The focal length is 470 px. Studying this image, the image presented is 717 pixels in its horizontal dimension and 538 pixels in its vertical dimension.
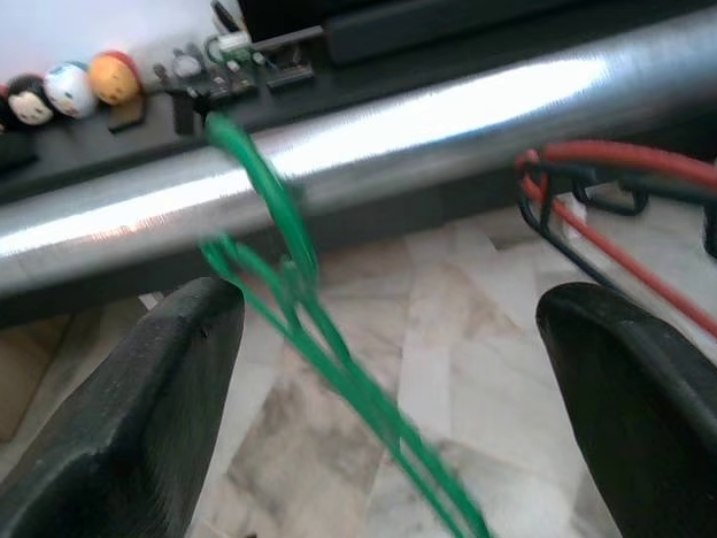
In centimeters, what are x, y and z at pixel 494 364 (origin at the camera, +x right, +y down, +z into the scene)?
(28.7, 20.3, 98.0)

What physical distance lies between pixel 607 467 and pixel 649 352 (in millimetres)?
24

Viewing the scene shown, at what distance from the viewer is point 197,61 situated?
3.489ft

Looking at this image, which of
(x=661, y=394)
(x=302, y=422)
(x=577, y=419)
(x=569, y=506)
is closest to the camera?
(x=661, y=394)

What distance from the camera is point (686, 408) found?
60 millimetres

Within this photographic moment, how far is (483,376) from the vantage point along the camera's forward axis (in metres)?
0.968

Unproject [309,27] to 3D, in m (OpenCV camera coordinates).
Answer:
(-0.102, -0.501, 0.964)

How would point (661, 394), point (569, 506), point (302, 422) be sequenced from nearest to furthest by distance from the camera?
point (661, 394), point (569, 506), point (302, 422)

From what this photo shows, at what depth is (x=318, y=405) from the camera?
3.276 feet

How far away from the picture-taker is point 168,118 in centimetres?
92.4

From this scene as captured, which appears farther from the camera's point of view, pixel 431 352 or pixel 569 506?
pixel 431 352

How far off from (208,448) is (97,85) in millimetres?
1174

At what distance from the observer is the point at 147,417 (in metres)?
0.058

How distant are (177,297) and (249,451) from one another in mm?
960

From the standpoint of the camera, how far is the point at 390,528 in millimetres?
799

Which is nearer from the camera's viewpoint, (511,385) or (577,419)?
(577,419)

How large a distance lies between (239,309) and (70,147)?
3.302 ft

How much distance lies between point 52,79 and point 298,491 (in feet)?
3.308

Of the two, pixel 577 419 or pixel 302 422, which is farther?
pixel 302 422

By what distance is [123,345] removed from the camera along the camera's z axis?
0.070m

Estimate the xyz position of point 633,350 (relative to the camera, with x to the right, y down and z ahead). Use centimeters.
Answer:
(4.1, 1.2, 6.9)

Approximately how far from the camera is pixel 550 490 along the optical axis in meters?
0.795

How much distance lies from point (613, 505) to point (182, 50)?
48.54 inches
